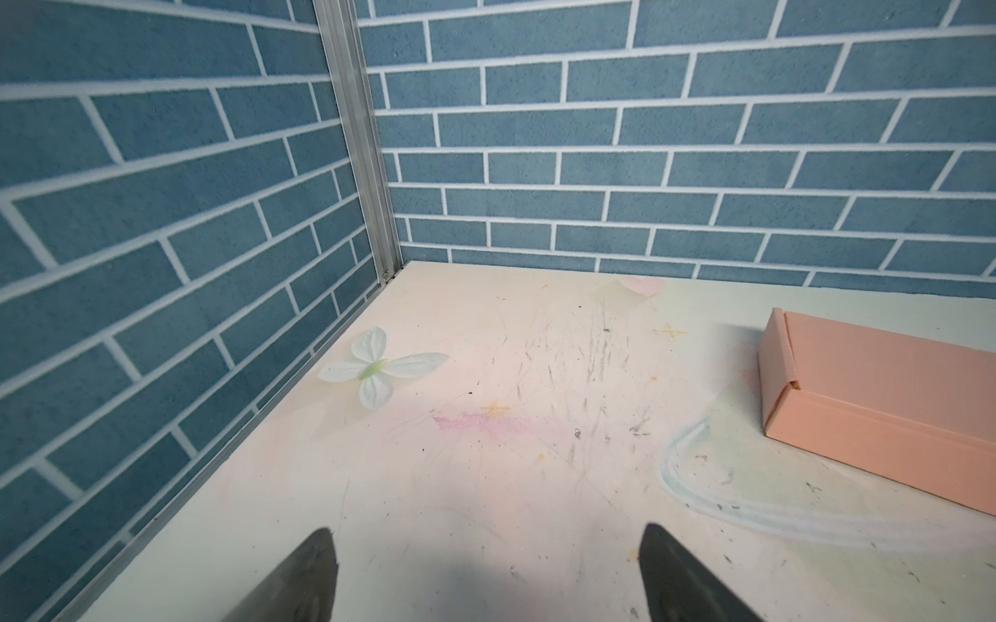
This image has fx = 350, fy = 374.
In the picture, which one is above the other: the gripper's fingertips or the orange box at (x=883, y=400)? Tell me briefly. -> The orange box at (x=883, y=400) appears above the gripper's fingertips in the picture.
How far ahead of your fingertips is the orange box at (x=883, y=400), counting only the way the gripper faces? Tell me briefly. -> About 112 mm.
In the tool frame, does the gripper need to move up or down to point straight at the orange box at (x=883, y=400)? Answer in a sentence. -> You'd move down.
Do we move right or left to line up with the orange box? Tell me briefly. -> Right, judging by the image.
